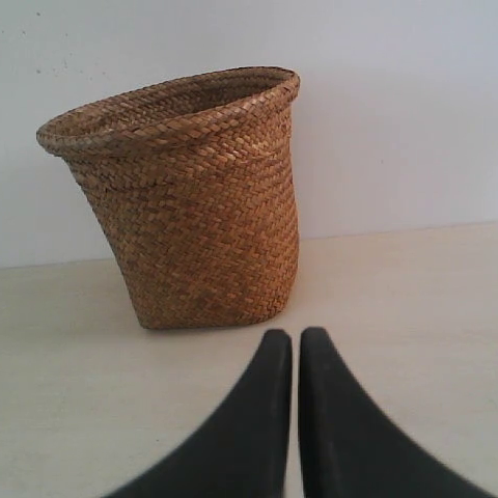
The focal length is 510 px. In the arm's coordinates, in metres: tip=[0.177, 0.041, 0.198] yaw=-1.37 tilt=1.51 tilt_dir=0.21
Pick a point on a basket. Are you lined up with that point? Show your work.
Basket: at (180, 163)
Spot straight below the gripper: below the image
Gap right in the image ≈ -0.106 m
Gap up in the image ≈ 0.335 m
Image right, in the arm's axes = (cos(yaw), sin(yaw)) = (cos(-1.37), sin(-1.37)) = (0.199, -0.980)
Image up, in the arm's axes = (-sin(yaw), cos(yaw)) = (0.980, 0.199)
Move = gap right · image right + gap up · image up = -0.106 · (0.199, -0.980) + 0.335 · (0.980, 0.199) = (0.307, 0.171) m
Target = tip + move = (0.177, 0.041) + (0.307, 0.171) = (0.484, 0.212) m
Length of the move = √(0.307² + 0.171²) = 0.351 m
Lined up (within 0.02 m)? 0.351 ≥ 0.02, so no
